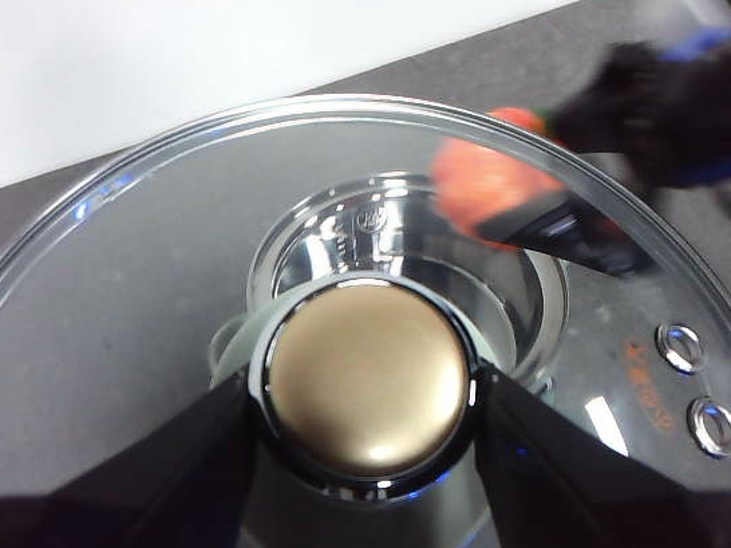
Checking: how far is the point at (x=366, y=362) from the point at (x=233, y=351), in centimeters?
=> Just about 4 cm.
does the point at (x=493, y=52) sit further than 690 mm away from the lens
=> yes
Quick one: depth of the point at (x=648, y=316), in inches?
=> The point at (x=648, y=316) sits about 7 in away.
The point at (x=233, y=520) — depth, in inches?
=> The point at (x=233, y=520) sits about 4 in away.
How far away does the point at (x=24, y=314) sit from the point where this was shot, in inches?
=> Estimated at 7 in.
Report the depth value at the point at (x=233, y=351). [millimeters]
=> I'd estimate 137 mm.
